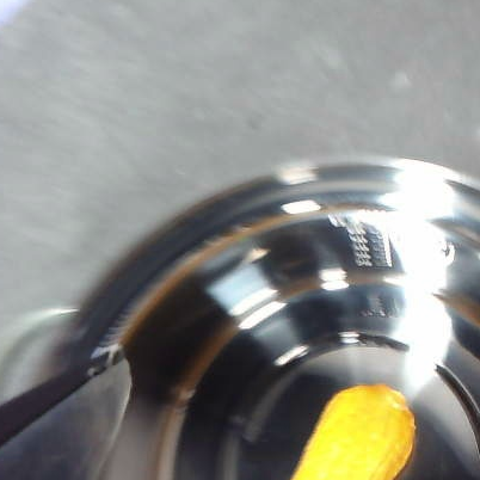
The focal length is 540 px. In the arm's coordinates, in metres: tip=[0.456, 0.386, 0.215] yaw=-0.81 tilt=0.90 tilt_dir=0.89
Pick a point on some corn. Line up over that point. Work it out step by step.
Corn: pixel (357, 445)
Going straight down, the gripper lands at: (357, 445)
Error right in the picture ≈ 0.000 m
Error up in the picture ≈ 0.000 m
Picture right, in the arm's axes = (cos(yaw), sin(yaw)) = (cos(-0.81), sin(-0.81)) = (0.689, -0.724)
Picture up, in the arm's axes = (-sin(yaw), cos(yaw)) = (0.724, 0.689)
Move = error right × picture right + error up × picture up = 0.000 × (0.689, -0.724) + 0.000 × (0.724, 0.689) = (0.000, 0.000) m
Target = tip + move = (0.456, 0.386) + (0.000, 0.000) = (0.456, 0.386) m
Length of the move = √(0.000² + 0.000²) = 0.000 m
Already lined up (within 0.02 m)? 0.000 < 0.02, so yes
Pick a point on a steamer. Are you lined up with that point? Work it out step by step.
Steamer: pixel (404, 189)
Going straight down, the gripper lands at: (357, 445)
Error right in the picture ≈ 0.027 m
Error up in the picture ≈ 0.091 m
Picture right, in the arm's axes = (cos(yaw), sin(yaw)) = (cos(-0.81), sin(-0.81)) = (0.689, -0.724)
Picture up, in the arm's axes = (-sin(yaw), cos(yaw)) = (0.724, 0.689)
Move = error right × picture right + error up × picture up = 0.027 × (0.689, -0.724) + 0.091 × (0.724, 0.689) = (0.084, 0.043) m
Target = tip + move = (0.456, 0.386) + (0.084, 0.043) = (0.540, 0.429) m
Length of the move = √(0.084² + 0.043²) = 0.094 m
Lined up (within 0.02 m)? 0.094 ≥ 0.02, so no
